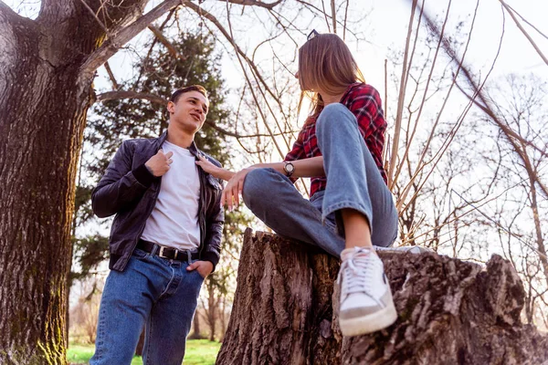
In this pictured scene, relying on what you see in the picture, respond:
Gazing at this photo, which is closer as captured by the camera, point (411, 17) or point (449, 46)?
point (449, 46)

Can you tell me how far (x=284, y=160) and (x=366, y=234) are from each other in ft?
3.18

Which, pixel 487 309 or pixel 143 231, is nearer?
pixel 487 309

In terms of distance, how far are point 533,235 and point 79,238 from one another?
30.4 feet

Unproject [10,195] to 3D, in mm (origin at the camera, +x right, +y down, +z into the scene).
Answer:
(-2008, 101, 3588)

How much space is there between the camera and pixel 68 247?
12.4ft

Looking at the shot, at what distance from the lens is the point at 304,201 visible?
1.87 metres

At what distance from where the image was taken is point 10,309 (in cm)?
338

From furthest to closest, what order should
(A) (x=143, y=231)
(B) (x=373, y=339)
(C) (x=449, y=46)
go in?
(A) (x=143, y=231) > (B) (x=373, y=339) > (C) (x=449, y=46)

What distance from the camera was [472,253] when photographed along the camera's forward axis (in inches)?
361

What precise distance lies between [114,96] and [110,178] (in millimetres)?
2676

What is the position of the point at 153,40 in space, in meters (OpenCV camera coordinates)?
(-1.70, -2.01, 6.66)

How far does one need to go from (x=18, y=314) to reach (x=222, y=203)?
2.31 metres

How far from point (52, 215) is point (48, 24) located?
170 centimetres

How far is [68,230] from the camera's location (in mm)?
3812

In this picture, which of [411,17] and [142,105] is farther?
[142,105]

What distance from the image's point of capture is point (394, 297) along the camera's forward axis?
1434 millimetres

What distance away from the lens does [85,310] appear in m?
35.1

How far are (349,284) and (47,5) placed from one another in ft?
13.3

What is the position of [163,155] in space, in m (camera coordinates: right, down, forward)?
(-0.56, -0.14, 2.39)

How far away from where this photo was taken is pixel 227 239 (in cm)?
1122

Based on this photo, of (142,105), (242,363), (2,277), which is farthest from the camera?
(142,105)

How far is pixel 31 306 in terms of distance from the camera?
3463mm
